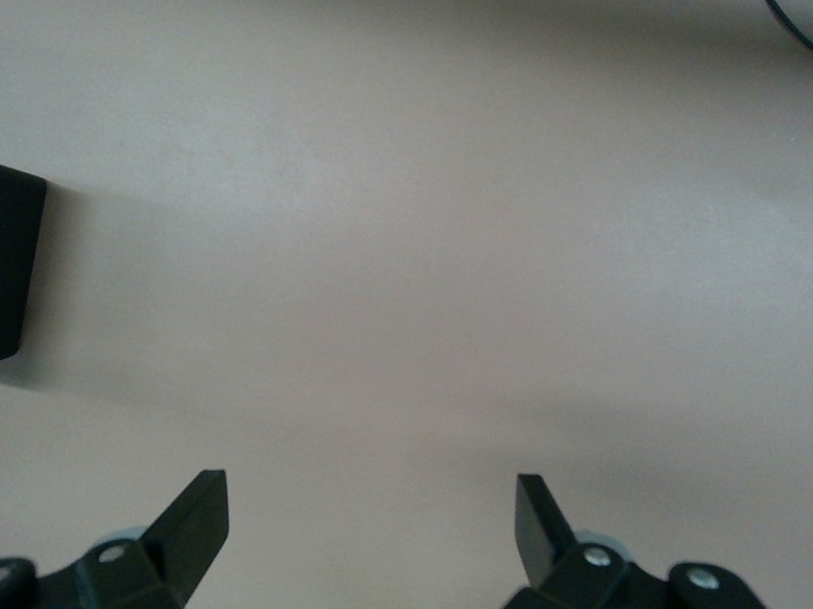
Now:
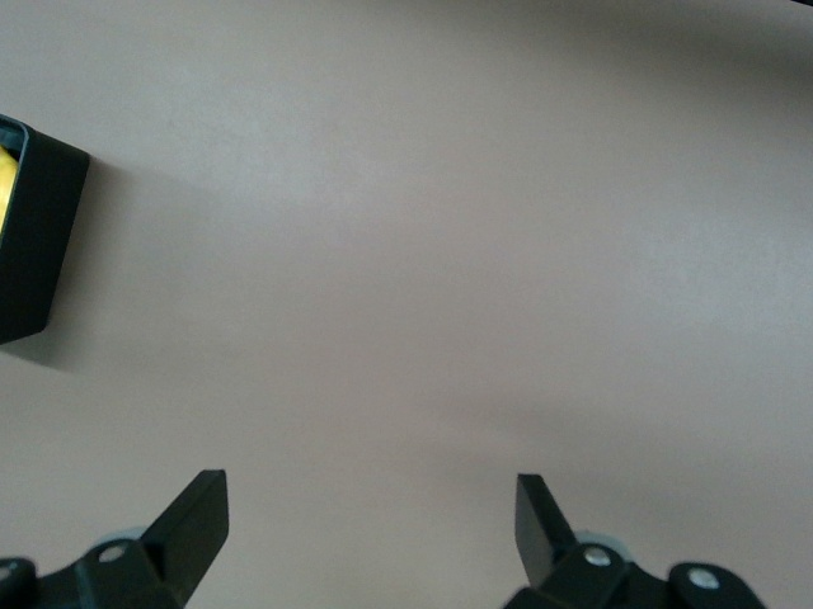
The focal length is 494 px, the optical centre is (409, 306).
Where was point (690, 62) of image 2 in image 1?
[617, 40]
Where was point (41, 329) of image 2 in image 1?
[14, 352]
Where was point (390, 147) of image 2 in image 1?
[334, 148]
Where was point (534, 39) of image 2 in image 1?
[464, 31]
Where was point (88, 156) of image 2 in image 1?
[44, 182]
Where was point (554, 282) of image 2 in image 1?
[505, 265]
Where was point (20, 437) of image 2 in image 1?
[4, 458]
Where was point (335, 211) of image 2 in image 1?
[287, 214]
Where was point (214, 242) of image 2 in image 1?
[173, 255]
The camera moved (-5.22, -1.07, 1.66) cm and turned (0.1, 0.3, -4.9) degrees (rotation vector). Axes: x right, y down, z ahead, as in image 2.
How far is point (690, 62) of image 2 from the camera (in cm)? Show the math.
In image 1: (617, 40)
Lens distortion: small
Corrected for the turn = (617, 40) rotated by (-0.1, -0.3, 4.9) degrees = (636, 60)
Shift in x = 636 - 690 = -54 px
Pixels from centre = 636 - 409 = 227 px
Depth = (focal length × move right - pixels from centre × move ahead) / shift = (494 × (-5.22) - 227 × 1.66) / (-54) = (-2578.68 - 376.82) / (-54) = -2955.5 / (-54) = 54.7 cm
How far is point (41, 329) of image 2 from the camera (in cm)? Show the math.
In image 1: (14, 352)
Lens distortion: small
Corrected for the turn = (14, 352) rotated by (-0.1, -0.3, 4.9) degrees = (7, 319)
Shift in x = 7 - 41 = -34 px
Pixels from centre = 7 - 409 = -402 px
Depth = (focal length × move right - pixels from centre × move ahead) / shift = (494 × (-5.22) - (-402) × 1.66) / (-34) = (-2578.68 - (-667.32)) / (-34) = -1911.36 / (-34) = 56.2 cm
